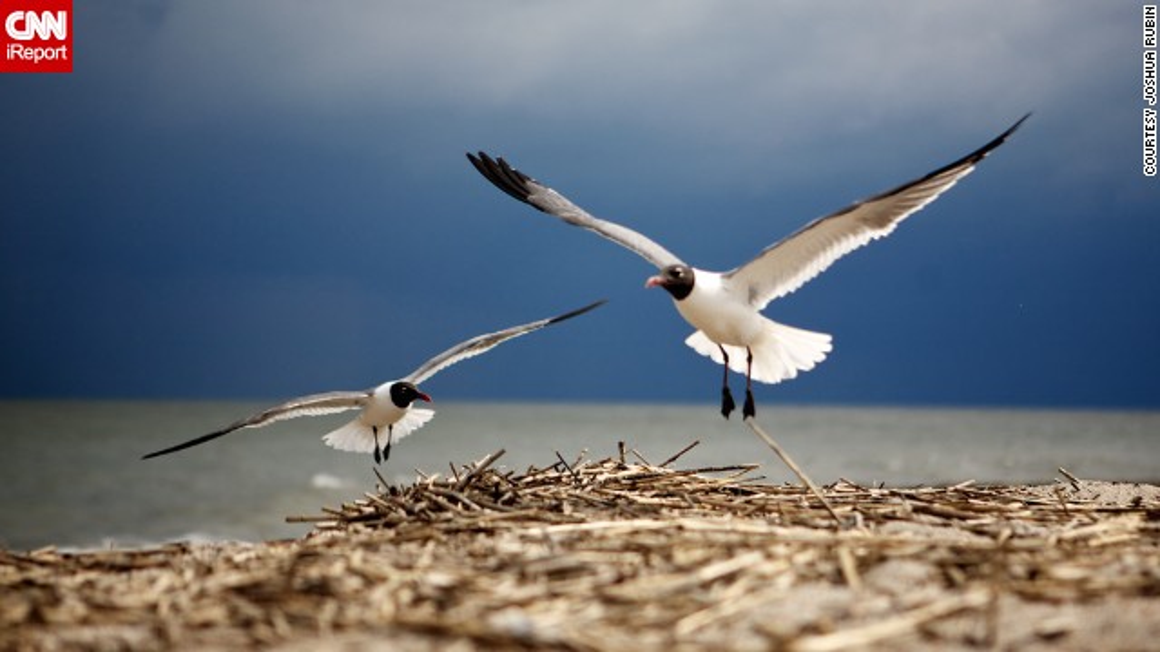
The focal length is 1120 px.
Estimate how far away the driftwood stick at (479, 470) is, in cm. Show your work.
Edges: (455, 490), (501, 448)
True span ≈ 28.4 cm
Span in pixels = √((501 - 455)² + (490 - 448)²) = 62 px
Depth = focal length × true span / span in pixels = 1120 × 28.4 / 62 = 513.0 cm
